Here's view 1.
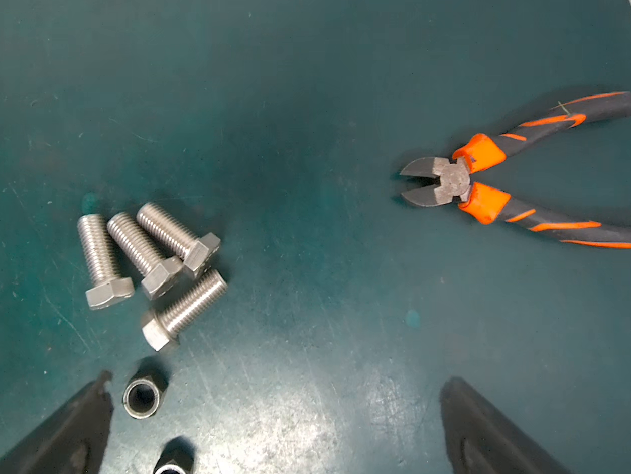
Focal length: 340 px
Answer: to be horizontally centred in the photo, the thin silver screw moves right.
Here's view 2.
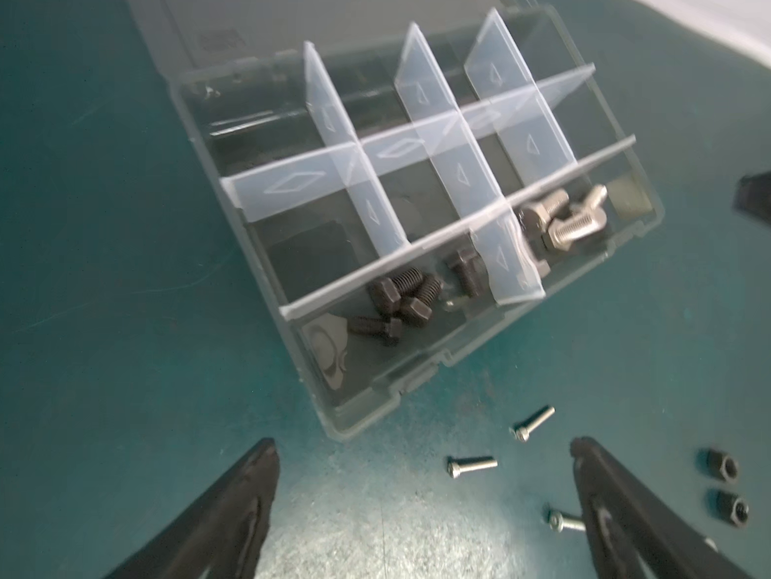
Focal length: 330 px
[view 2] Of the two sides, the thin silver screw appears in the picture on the right.
